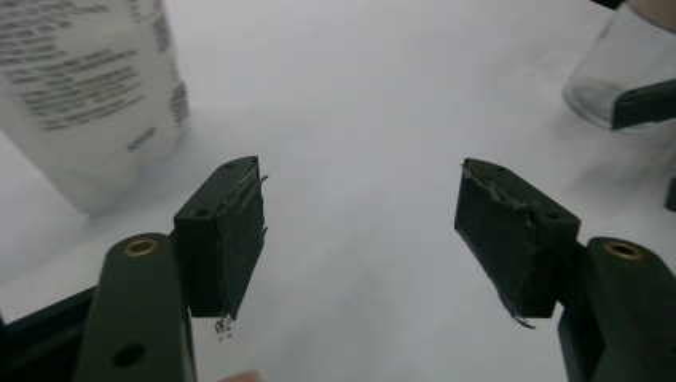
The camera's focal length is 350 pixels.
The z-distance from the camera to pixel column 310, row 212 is 19.5 centimeters.
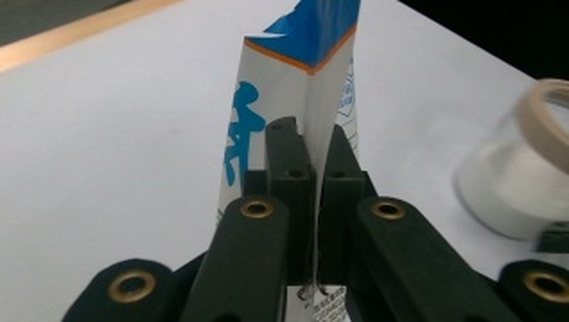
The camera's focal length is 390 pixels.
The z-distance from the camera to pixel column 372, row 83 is 38.0 centimeters.
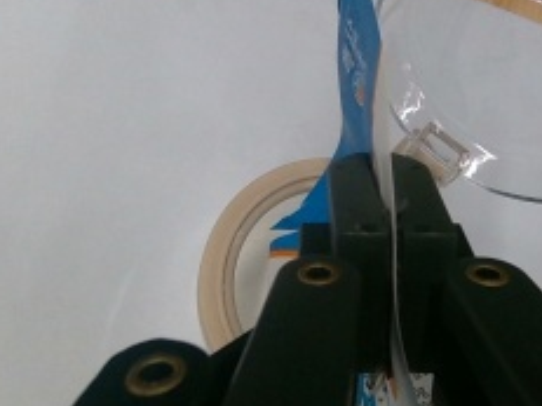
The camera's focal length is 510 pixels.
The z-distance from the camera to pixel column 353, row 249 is 8.5 centimeters.
